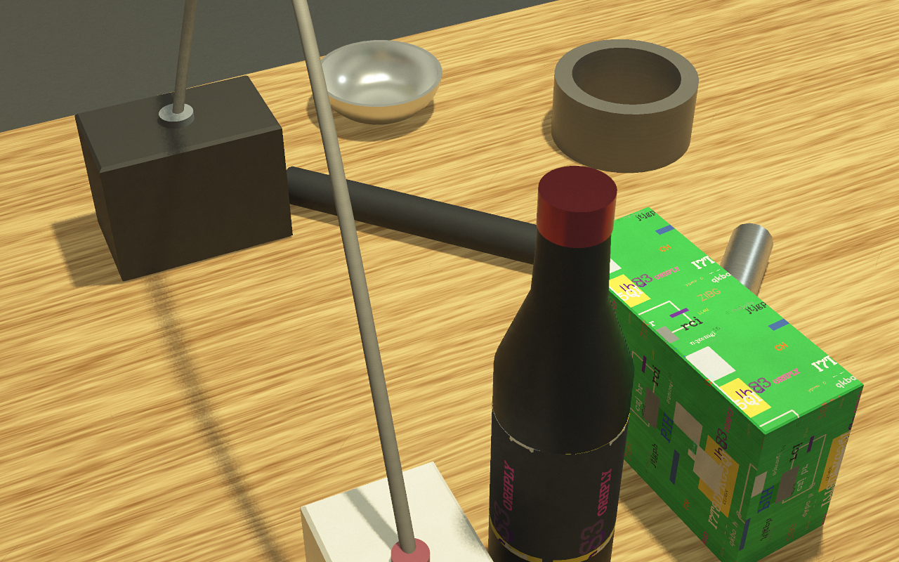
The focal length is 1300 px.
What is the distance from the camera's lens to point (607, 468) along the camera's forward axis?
0.561 meters

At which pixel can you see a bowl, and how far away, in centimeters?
(381, 80), 97.9 centimeters

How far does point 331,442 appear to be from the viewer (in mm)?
706

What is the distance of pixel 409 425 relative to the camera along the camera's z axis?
0.715m

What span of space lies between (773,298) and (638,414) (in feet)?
0.578

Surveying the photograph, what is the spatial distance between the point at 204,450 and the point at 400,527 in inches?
7.55

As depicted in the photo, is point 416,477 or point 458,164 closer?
point 416,477

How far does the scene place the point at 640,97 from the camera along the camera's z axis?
3.137ft

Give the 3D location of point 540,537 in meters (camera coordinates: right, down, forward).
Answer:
(0.041, 0.115, 0.581)

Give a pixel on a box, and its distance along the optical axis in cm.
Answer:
(724, 397), 59.1 cm

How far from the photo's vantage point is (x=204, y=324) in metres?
0.779

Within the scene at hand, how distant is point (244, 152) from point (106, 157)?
81 millimetres

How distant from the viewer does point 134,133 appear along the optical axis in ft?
2.564

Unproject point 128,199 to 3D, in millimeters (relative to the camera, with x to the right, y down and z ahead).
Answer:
(-191, -49, 772)

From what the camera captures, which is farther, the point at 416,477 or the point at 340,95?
the point at 340,95

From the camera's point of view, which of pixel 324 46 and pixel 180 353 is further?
pixel 324 46

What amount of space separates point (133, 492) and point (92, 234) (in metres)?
0.228

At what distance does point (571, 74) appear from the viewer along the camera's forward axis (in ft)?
2.971

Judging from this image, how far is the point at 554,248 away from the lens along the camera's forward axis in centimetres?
49.7
